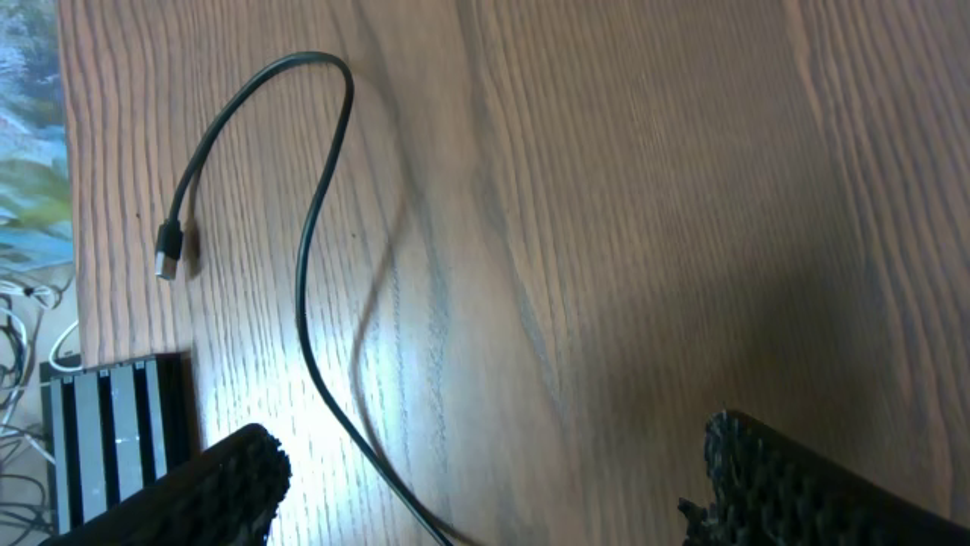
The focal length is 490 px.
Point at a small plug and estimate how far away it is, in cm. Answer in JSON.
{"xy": [170, 232], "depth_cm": 27.8}
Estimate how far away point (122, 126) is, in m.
0.300
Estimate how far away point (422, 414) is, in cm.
26.7
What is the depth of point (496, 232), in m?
0.280
